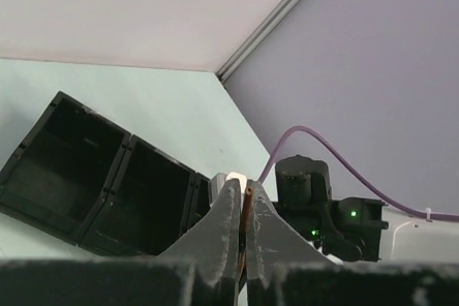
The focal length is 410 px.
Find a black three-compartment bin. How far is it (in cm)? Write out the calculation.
Location: (83, 180)
Edges: (71, 243), (135, 137)
Apparent size = √((135 - 71)² + (243 - 137)²) = 124 px
Real size ≈ 17.9 cm
Distance = focal length × real size / apparent size = 410 × 17.9 / 124 = 59.2 cm
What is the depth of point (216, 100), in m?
1.022
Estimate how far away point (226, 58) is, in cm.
110.4
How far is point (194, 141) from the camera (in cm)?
85.3
